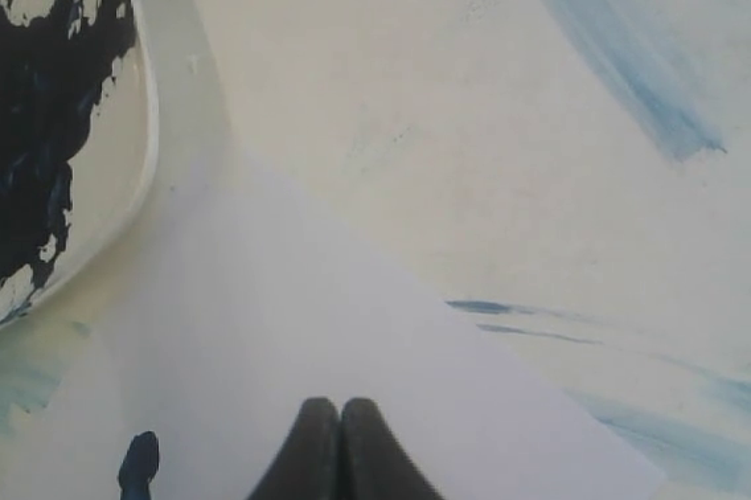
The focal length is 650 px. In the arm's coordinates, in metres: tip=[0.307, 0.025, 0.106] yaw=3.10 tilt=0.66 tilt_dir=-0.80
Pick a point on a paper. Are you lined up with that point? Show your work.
Paper: pixel (258, 310)
Going straight down, the gripper lands at: (473, 406)
Gap right in the picture ≈ -0.081 m
Gap up in the picture ≈ 0.029 m
Picture right, in the arm's axes = (cos(yaw), sin(yaw)) = (cos(3.10), sin(3.10)) = (-0.999, 0.042)
Picture up, in the arm's axes = (-sin(yaw), cos(yaw)) = (-0.042, -0.999)
Move = gap right · picture right + gap up · picture up = -0.081 · (-0.999, 0.042) + 0.029 · (-0.042, -0.999) = (0.080, -0.032) m
New position = tip + move = (0.307, 0.025) + (0.080, -0.032) = (0.387, -0.007) m
Length of the move = √(0.080² + (-0.032)²) = 0.086 m
Lined up (within 0.02 m)? 0.086 ≥ 0.02, so no
